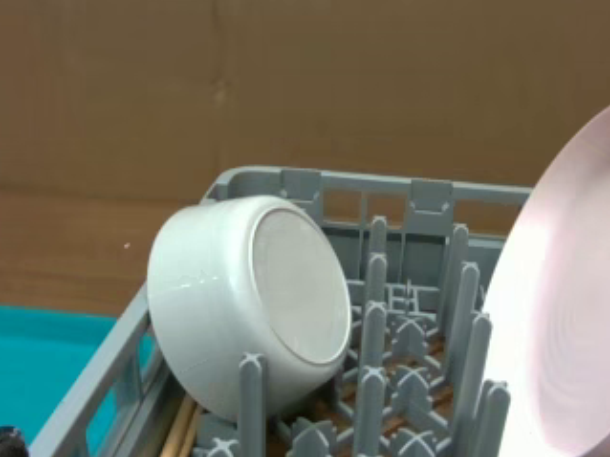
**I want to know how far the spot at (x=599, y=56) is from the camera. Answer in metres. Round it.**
0.53 m

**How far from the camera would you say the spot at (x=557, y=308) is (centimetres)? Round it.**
32 cm

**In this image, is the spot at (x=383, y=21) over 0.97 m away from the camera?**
No

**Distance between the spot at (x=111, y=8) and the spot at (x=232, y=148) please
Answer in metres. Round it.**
0.16 m

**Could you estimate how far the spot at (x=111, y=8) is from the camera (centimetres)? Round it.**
57 cm

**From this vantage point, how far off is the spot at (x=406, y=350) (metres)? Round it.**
0.40 m

